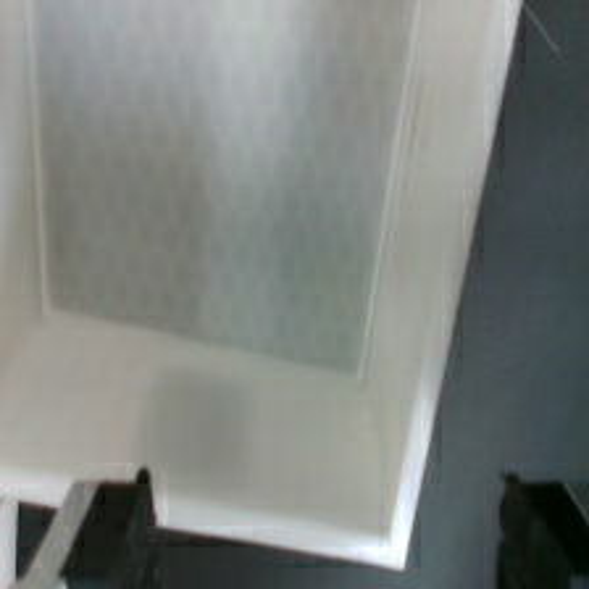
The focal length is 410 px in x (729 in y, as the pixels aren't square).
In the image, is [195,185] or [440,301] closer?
[440,301]

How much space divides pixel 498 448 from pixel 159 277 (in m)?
0.118

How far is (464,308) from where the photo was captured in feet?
0.433

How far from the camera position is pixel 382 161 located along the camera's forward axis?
11.8cm

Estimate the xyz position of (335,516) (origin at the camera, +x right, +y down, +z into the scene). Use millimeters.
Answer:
(9, 30, 98)

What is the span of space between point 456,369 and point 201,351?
0.083 metres

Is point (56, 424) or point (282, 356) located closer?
point (56, 424)

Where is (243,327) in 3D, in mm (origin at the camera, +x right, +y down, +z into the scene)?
(-17, 7, 129)

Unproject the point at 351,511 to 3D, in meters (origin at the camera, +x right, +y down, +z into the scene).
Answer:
(0.013, 0.030, 0.100)

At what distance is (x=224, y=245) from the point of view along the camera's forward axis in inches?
4.83

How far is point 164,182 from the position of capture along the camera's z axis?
4.63 inches

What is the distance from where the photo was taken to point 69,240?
121 mm

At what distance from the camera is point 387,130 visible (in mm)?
116

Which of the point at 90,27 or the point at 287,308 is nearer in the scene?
the point at 90,27

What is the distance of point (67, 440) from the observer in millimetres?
104

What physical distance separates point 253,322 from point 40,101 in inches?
2.64

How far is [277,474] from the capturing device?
4.08 inches

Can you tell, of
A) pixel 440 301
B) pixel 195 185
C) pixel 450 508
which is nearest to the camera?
pixel 440 301

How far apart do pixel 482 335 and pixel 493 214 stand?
23 millimetres

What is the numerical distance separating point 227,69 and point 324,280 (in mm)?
44

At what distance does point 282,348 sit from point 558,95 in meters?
0.089

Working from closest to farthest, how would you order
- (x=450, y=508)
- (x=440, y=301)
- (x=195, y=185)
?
(x=440, y=301), (x=195, y=185), (x=450, y=508)

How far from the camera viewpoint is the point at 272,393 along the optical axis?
0.404 ft
